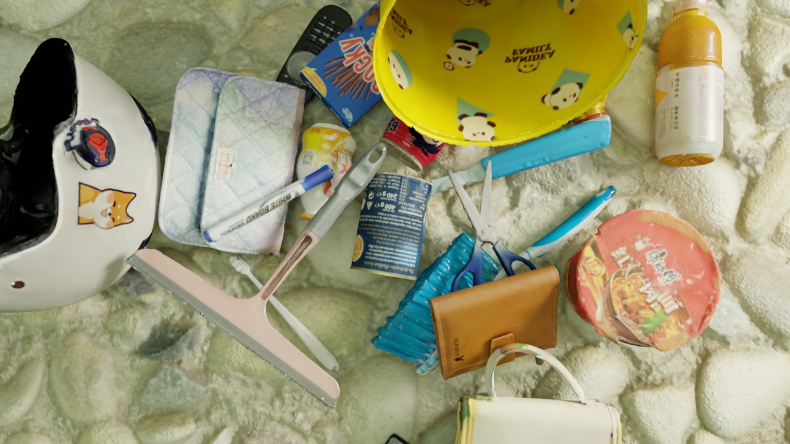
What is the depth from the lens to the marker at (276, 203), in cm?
59.1
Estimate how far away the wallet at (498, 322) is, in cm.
58.4
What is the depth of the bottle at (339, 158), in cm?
64.4
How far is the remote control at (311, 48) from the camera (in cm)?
68.1
